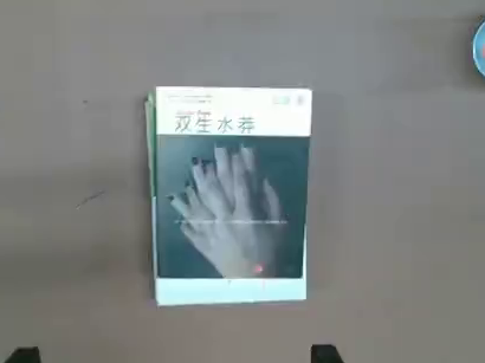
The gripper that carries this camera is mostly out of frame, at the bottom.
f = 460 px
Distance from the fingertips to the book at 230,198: 35.2 cm.
